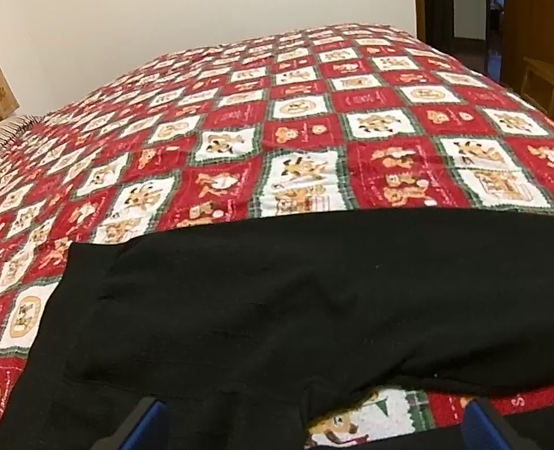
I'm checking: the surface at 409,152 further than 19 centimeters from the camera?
Yep.
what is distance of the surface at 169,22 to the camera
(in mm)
1830 millimeters.
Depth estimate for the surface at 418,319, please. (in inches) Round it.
8 inches.
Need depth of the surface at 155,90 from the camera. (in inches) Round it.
35 inches.
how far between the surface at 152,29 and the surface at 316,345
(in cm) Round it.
224 centimeters.
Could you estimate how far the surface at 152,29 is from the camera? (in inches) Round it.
72 inches.
